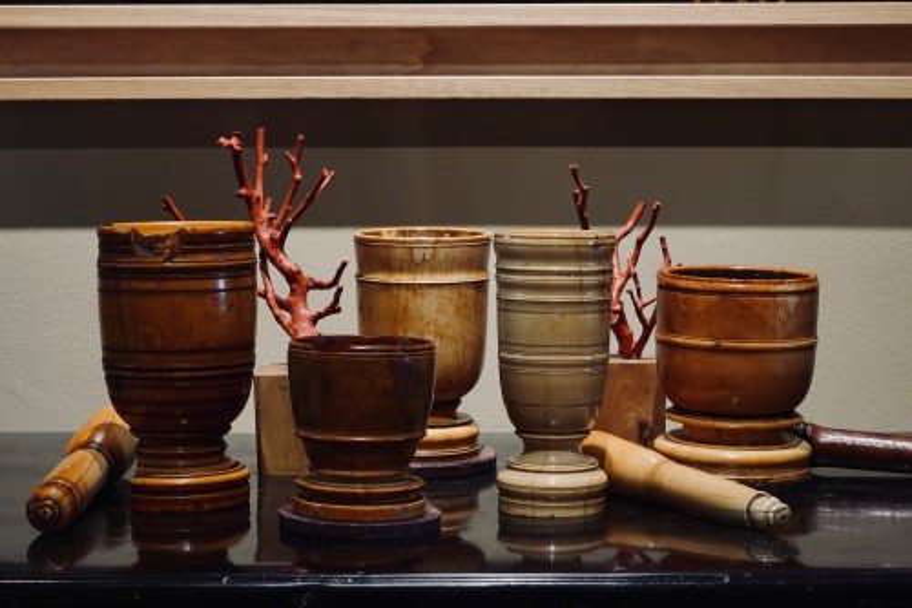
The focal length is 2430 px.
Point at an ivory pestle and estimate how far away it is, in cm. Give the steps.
Pixel: (681, 484)
Edges: (582, 450), (785, 521)
Size in pixels = √((785 − 582)² + (521 − 450)²) = 215 px
Physical size ≈ 13.5 cm
Distance from the camera = focal length × physical size ÷ size in pixels = 2430 × 13.5 ÷ 215 = 152.6 cm
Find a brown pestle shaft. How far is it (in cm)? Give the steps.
Pixel: (82, 471)
Edges: (35, 526), (124, 422)
Size in pixels = √((124 − 35)² + (526 − 422)²) = 137 px
Physical size ≈ 8.7 cm
Distance from the camera = focal length × physical size ÷ size in pixels = 2430 × 8.7 ÷ 137 = 154.3 cm
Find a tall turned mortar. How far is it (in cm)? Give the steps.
Pixel: (181, 353)
Edges: (174, 221), (188, 510)
Size in pixels = √((188 − 174)² + (510 − 221)²) = 289 px
Physical size ≈ 17.7 cm
Distance from the camera = focal length × physical size ÷ size in pixels = 2430 × 17.7 ÷ 289 = 148.8 cm
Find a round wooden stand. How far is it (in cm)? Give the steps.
Pixel: (737, 448)
Edges: (657, 437), (808, 457)
Size in pixels = √((808 − 657)² + (457 − 437)²) = 152 px
Physical size ≈ 10.1 cm
Distance from the camera = focal length × physical size ÷ size in pixels = 2430 × 10.1 ÷ 152 = 161.5 cm
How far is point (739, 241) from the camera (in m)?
2.06
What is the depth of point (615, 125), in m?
2.03
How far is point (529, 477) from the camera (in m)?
1.52
